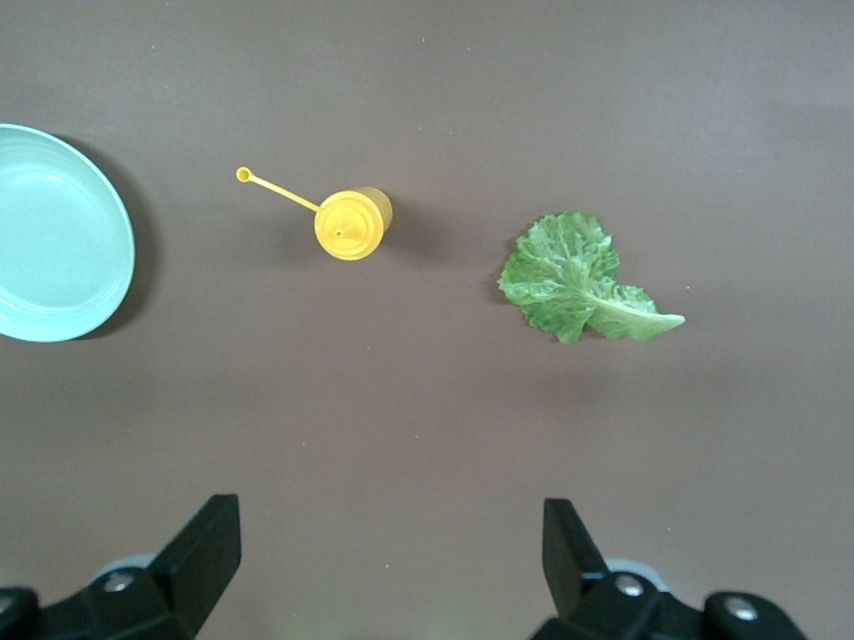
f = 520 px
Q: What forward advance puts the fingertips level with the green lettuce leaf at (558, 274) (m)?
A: around 0.335 m
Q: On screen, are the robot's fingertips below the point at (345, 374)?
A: yes
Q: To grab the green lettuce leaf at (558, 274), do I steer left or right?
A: right
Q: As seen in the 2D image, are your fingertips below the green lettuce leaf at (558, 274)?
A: yes
